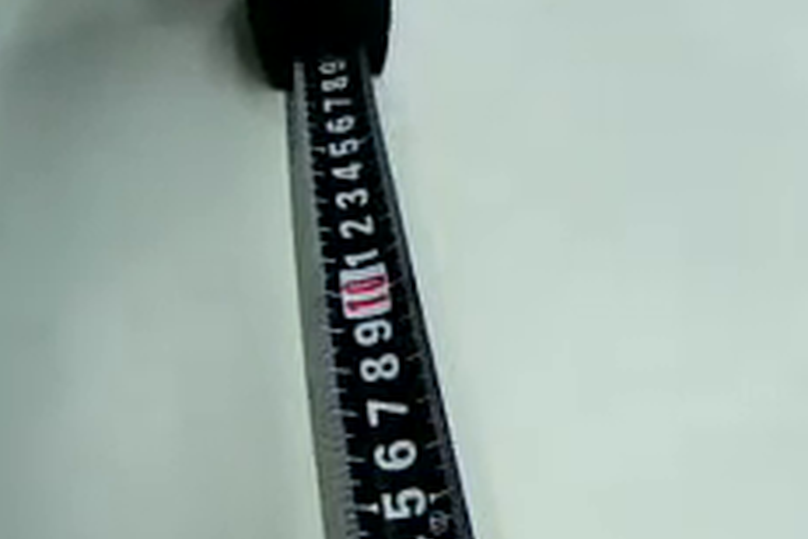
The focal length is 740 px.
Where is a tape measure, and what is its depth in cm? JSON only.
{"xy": [397, 526], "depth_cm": 13.3}
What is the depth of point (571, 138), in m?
0.208
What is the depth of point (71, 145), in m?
0.214
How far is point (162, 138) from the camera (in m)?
0.213
